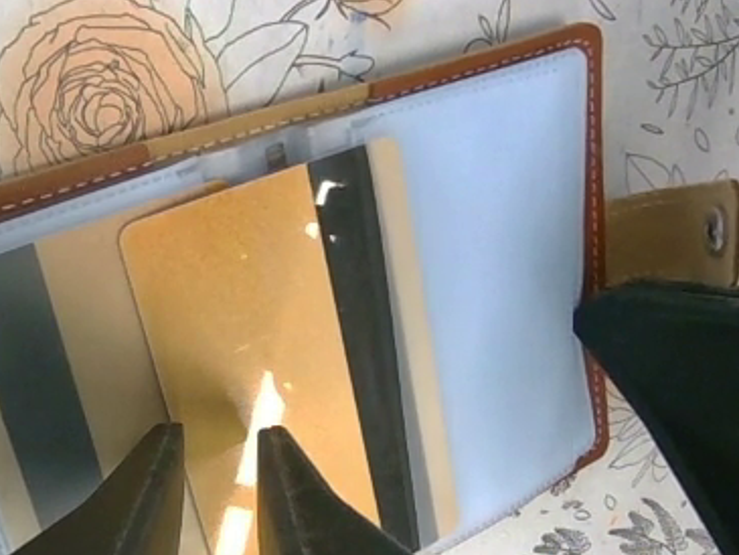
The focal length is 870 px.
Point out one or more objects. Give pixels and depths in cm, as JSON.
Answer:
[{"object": "gold card", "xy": [241, 298], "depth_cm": 14.9}, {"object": "striped card", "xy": [19, 379], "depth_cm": 12.8}]

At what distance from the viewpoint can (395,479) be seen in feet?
0.581

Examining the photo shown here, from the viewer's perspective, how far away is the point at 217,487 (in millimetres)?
152

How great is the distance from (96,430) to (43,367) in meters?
0.014

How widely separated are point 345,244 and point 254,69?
35 mm

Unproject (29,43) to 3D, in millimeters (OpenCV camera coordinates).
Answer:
(-52, -36, 130)

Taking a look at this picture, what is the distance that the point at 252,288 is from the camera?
0.150m

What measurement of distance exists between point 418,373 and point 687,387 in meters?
0.055

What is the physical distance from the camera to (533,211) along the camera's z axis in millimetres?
189

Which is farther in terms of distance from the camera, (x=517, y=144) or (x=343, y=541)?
(x=517, y=144)

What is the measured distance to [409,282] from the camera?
17.1 centimetres

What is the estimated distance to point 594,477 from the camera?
23.0 cm

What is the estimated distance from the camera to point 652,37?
0.211 m

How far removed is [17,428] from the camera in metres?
0.129

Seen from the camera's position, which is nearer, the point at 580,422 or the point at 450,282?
the point at 450,282

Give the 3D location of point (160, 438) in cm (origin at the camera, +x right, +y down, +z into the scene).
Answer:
(-3.3, 2.5, 13.2)

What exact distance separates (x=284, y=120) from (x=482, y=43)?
51mm

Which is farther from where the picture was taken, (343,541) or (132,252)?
(132,252)
